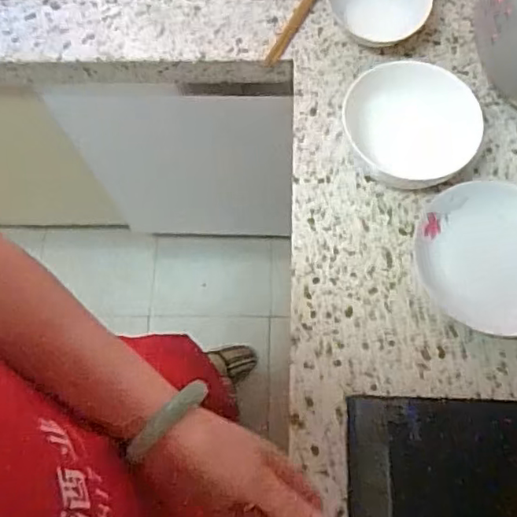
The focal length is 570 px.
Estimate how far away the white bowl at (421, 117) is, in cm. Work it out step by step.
Edges: (342, 124), (485, 124)
Actual size ~ 16.7 cm
Apparent size = 485 - 342 = 143 px
Distance = focal length * actual size / apparent size = 570 * 16.7 / 143 = 66.6 cm
